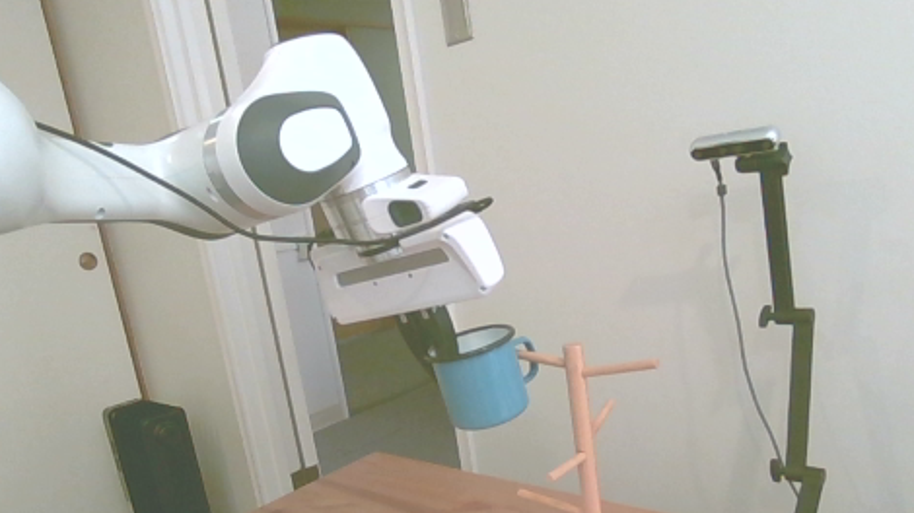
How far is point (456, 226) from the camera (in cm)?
65.8
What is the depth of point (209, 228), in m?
0.669
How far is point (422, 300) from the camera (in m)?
0.721
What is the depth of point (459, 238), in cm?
65.9
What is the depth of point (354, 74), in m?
0.651
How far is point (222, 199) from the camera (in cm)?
61.8
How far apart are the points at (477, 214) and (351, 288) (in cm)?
15.7
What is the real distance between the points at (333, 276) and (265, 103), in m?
0.211
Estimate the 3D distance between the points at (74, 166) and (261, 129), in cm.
14.3
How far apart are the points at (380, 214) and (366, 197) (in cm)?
1.9
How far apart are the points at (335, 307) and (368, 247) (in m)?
0.102
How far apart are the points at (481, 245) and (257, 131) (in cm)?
20.5
